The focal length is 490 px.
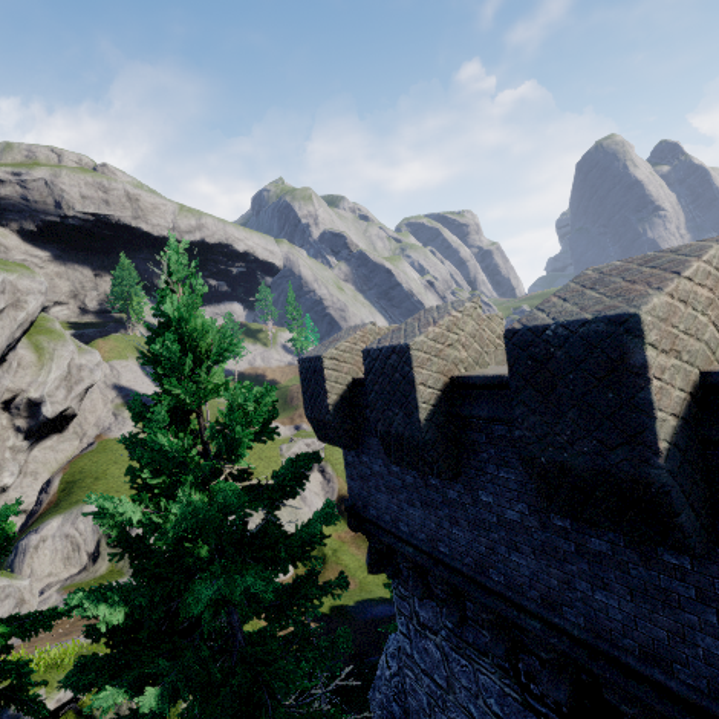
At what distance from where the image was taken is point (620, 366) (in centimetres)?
358

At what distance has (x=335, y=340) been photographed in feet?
31.3

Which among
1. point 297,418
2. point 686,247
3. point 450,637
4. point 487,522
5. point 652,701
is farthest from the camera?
point 297,418

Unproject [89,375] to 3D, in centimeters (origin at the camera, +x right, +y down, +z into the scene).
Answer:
(-2914, 174, 5190)

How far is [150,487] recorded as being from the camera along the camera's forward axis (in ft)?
31.6

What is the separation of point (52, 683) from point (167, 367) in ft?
57.3

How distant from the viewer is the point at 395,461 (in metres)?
7.23

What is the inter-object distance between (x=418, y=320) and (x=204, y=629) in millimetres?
6305

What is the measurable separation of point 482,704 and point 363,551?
133 ft

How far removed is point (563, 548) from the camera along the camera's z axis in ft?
16.4

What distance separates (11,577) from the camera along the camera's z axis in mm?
32264

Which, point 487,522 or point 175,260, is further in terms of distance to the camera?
point 175,260

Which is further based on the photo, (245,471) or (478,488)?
(245,471)

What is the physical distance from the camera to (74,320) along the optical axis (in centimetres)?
7492

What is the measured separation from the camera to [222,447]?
897 cm

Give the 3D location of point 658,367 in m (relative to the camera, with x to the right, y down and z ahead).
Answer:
(2.07, 0.06, 3.46)

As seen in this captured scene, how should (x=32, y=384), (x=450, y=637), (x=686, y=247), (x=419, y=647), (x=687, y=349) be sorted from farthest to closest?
(x=32, y=384) > (x=419, y=647) > (x=450, y=637) > (x=686, y=247) > (x=687, y=349)

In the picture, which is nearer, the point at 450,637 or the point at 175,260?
the point at 450,637

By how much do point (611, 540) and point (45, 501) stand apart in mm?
51957

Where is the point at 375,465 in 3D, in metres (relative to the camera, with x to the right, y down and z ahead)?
(0.27, 1.86, 8.58)

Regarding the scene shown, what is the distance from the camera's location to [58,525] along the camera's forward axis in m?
39.3

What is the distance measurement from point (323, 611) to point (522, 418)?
3441 cm

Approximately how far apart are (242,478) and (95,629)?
3859 mm
